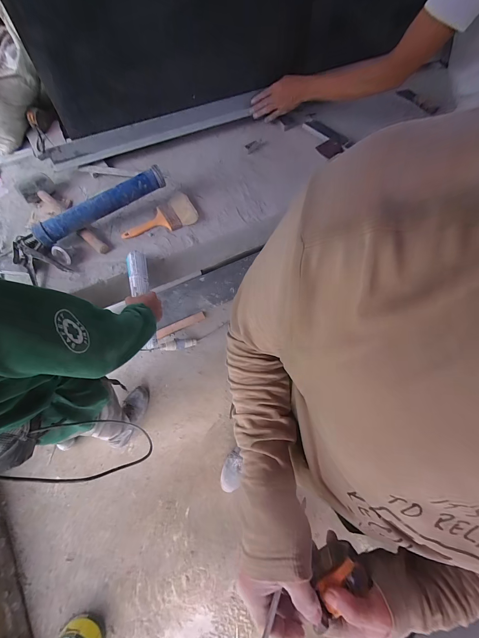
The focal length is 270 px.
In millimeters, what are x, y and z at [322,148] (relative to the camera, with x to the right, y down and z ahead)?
(282, -580, 986)

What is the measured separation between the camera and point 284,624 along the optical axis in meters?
0.267

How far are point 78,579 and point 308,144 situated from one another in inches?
75.42

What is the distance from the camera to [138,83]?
2.760 feet

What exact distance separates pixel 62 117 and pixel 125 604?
5.640ft

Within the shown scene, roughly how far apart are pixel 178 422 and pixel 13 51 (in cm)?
136.9

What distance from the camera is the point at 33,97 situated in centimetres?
79.1

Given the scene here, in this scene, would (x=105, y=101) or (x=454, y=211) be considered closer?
(x=454, y=211)

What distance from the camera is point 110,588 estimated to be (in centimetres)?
102.8

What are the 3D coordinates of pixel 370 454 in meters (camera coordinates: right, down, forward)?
(0.098, 0.104, 0.204)

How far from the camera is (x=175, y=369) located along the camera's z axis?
1.393 meters

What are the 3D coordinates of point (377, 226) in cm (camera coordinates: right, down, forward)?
(6.7, -4.4, 13.8)

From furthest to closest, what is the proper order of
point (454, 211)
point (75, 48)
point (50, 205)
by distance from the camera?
point (50, 205) > point (75, 48) > point (454, 211)

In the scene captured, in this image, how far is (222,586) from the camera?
107.9cm

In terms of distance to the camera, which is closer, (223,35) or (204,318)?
(223,35)

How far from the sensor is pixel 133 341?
495 mm

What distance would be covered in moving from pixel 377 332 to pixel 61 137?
1133mm

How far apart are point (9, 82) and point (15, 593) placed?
1.730 metres

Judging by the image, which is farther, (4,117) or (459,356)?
(4,117)

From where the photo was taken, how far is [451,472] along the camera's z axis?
0.170m

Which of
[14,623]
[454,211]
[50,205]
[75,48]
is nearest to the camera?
[454,211]

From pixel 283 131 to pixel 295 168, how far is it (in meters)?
0.163

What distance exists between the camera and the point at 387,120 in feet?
3.642
